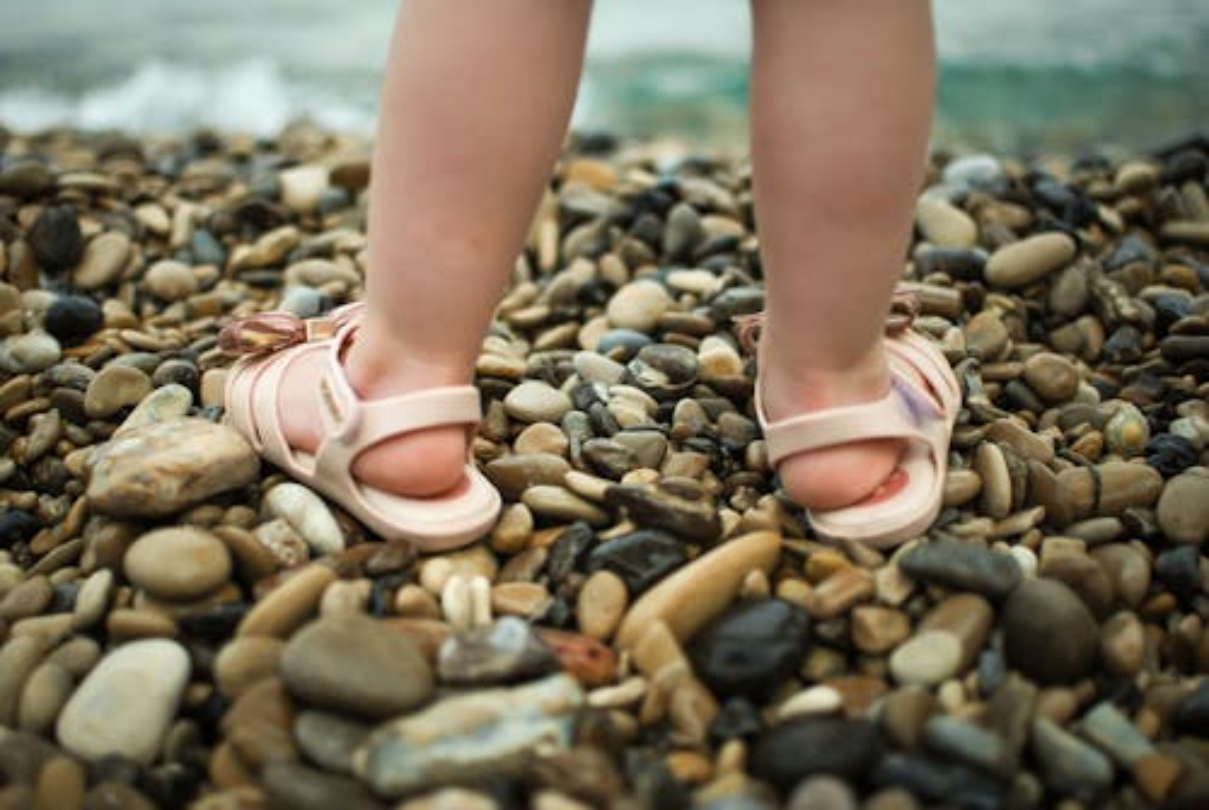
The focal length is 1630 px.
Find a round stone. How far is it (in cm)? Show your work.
Position in the image: (356, 668)
Opposite edges: (284, 651), (431, 683)
Apparent size = sqrt((431 - 284)^2 + (683 - 651)^2) = 150 px
True size: about 4.8 cm
Depth = focal length * true size / apparent size = 1630 * 4.8 / 150 = 52.2 cm
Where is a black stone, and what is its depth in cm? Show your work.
Position in the image: (816, 750)
Opposite edges: (750, 760), (881, 741)
Apparent size = sqrt((881 - 750)^2 + (760 - 741)^2) = 132 px
True size: about 4.1 cm
Depth = focal length * true size / apparent size = 1630 * 4.1 / 132 = 50.6 cm
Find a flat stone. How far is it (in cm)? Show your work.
Position in the image: (470, 736)
Opposite edges: (356, 770), (581, 702)
Apparent size = sqrt((581 - 356)^2 + (770 - 702)^2) = 235 px
True size: about 7.3 cm
Depth = focal length * true size / apparent size = 1630 * 7.3 / 235 = 50.6 cm
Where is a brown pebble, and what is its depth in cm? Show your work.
Position in the image: (288, 603)
Opposite edges: (235, 634), (332, 571)
Apparent size = sqrt((332 - 235)^2 + (634 - 571)^2) = 116 px
True size: about 3.9 cm
Depth = focal length * true size / apparent size = 1630 * 3.9 / 116 = 54.8 cm
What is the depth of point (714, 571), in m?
0.567
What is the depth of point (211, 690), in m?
0.547
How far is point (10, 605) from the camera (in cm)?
58.6
